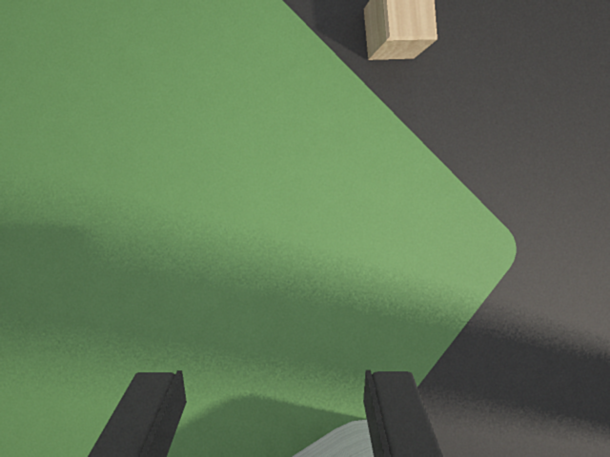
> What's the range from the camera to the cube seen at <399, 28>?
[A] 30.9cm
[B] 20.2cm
B
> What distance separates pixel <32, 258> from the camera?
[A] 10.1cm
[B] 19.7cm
B
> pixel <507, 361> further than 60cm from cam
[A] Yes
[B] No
B
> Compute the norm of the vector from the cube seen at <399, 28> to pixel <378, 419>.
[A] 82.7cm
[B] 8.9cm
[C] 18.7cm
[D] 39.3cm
C
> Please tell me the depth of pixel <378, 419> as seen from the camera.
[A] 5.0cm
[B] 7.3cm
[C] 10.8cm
C
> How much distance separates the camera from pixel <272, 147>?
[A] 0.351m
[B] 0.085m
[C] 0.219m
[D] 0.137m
C
